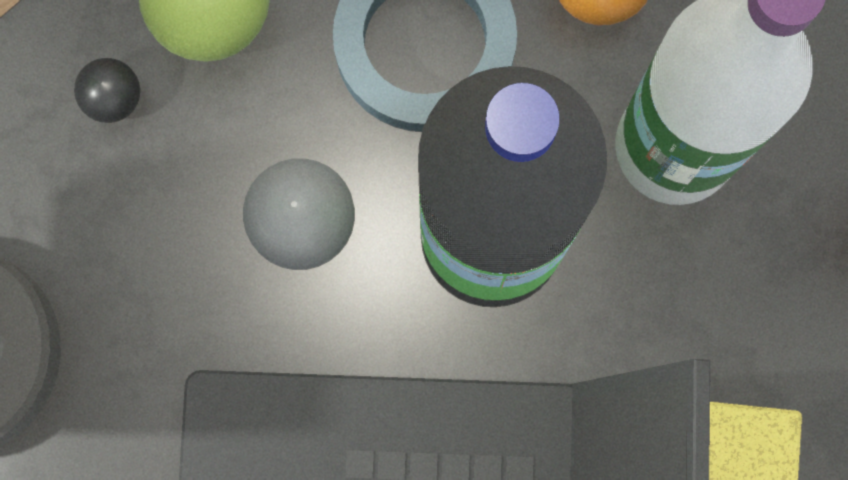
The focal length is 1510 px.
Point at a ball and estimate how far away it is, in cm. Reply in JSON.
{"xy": [107, 90], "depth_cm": 90.6}
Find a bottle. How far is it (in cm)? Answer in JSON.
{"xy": [715, 95], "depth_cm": 72.8}
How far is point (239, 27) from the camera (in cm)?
89.6
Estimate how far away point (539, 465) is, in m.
0.897
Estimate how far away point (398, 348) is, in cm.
92.0
